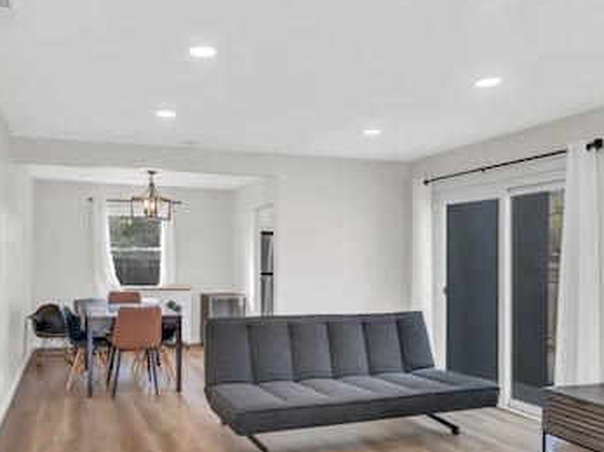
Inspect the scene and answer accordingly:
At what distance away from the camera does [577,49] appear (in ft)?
10.1

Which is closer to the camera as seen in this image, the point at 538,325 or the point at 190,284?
the point at 538,325

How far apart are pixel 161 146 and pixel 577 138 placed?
350 cm

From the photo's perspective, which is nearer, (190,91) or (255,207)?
(190,91)

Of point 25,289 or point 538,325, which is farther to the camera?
point 25,289

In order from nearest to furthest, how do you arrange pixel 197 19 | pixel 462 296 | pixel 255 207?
pixel 197 19, pixel 462 296, pixel 255 207

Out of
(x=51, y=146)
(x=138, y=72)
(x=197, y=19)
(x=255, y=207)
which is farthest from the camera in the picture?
(x=255, y=207)

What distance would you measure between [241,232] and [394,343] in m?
3.99

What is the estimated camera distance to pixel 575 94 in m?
3.86

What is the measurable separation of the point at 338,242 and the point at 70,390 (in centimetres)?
317

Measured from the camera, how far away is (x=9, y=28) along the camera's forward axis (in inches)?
96.4

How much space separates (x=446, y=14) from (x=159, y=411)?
359 cm

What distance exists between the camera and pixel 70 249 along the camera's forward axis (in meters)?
7.17

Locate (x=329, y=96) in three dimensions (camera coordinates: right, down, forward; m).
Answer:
(0.17, -0.88, 3.70)

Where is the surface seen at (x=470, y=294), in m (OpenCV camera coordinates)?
(1.64, 0.70, 5.43)

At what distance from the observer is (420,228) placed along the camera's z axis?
575cm

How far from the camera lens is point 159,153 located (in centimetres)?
503

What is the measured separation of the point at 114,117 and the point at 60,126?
607mm

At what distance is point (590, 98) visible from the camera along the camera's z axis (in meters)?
3.95

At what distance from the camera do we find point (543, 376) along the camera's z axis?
182 inches

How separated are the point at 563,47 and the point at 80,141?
12.6 feet

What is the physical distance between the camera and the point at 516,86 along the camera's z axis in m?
3.64

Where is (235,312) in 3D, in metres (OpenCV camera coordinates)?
(-1.04, 1.33, 7.88)
